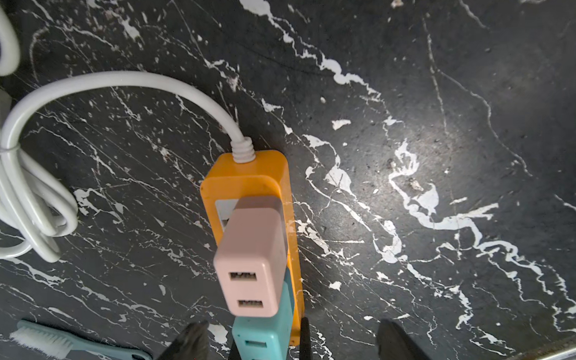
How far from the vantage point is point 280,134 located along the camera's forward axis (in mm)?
161

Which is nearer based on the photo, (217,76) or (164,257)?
(217,76)

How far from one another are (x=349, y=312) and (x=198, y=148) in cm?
18.7

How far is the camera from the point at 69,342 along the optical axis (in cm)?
31.0

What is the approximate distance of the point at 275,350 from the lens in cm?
13.5

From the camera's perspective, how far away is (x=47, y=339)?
302 mm

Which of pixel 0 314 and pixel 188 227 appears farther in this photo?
pixel 0 314

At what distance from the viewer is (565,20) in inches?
4.69

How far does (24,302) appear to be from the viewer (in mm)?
290

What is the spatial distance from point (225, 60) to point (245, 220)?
0.08 meters

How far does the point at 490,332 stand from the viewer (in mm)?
225

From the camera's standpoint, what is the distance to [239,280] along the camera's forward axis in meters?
0.11

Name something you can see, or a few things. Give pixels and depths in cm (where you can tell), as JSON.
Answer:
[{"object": "white cord", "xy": [115, 78]}, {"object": "tied coil", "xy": [16, 187], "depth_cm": 15.8}, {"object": "pink plug", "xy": [250, 258], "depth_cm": 10.9}]

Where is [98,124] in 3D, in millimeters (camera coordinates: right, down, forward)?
(-124, -34, 173)

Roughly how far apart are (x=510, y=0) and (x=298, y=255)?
0.19 m

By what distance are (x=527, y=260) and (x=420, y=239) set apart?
8.0 cm

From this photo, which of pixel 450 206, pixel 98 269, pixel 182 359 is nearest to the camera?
pixel 182 359

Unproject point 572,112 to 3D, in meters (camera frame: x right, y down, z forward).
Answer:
(0.153, -0.034, 0.136)
